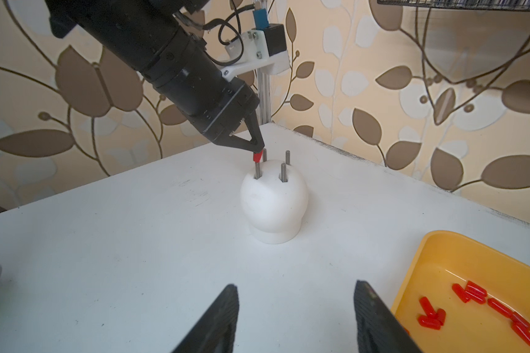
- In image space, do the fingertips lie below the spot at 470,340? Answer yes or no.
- No.
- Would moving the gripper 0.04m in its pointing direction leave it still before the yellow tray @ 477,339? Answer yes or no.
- Yes.
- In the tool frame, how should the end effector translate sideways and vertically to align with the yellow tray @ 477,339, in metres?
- Right 0.220m, down 0.187m.
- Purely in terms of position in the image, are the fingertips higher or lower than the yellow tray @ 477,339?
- Higher.
